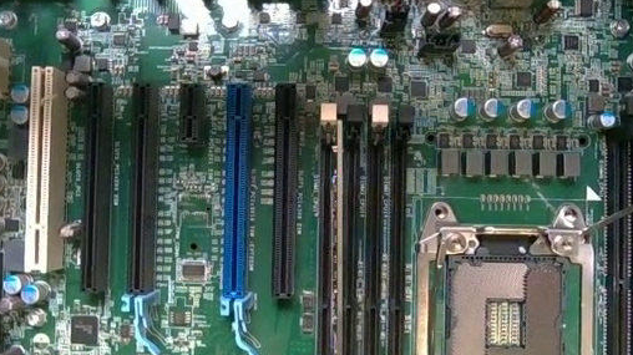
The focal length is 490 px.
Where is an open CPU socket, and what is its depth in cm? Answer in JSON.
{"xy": [506, 317], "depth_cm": 21.0}
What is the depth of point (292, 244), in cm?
21.1
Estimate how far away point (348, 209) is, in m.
0.212
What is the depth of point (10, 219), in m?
0.214
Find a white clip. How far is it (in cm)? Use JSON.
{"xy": [329, 113], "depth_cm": 19.6}
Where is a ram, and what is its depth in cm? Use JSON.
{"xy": [335, 259], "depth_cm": 21.1}
